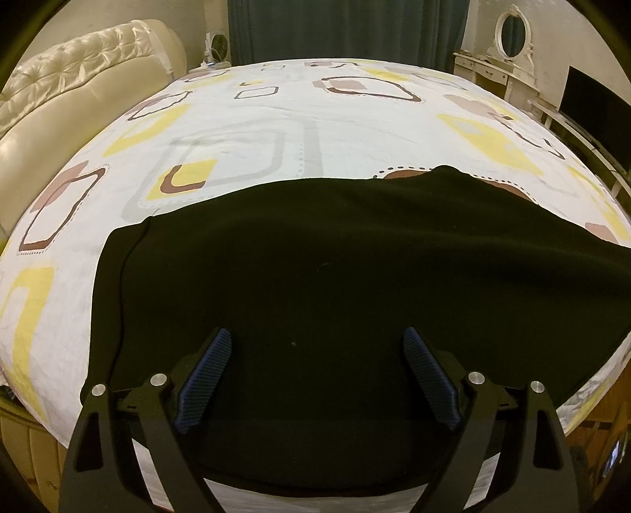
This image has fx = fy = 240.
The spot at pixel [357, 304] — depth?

13.1 cm

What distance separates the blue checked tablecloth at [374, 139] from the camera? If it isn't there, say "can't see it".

can't see it

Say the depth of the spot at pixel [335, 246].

14.5 cm

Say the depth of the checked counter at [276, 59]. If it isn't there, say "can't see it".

can't see it

